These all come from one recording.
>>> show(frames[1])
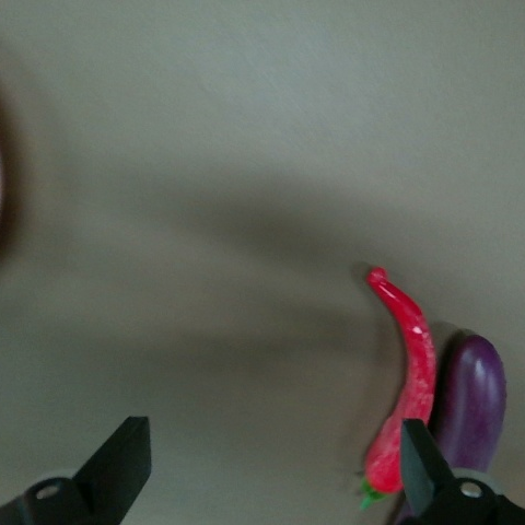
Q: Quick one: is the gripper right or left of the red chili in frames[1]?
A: Left.
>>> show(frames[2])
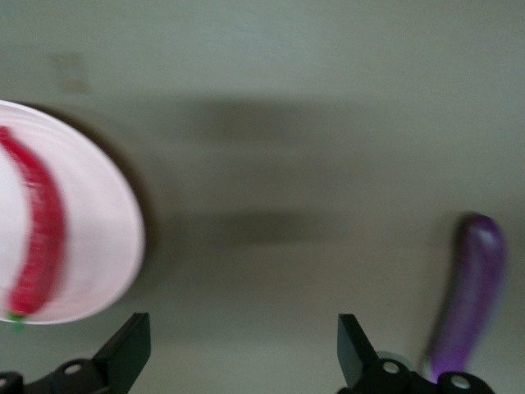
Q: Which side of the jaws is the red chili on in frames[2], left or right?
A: Left.
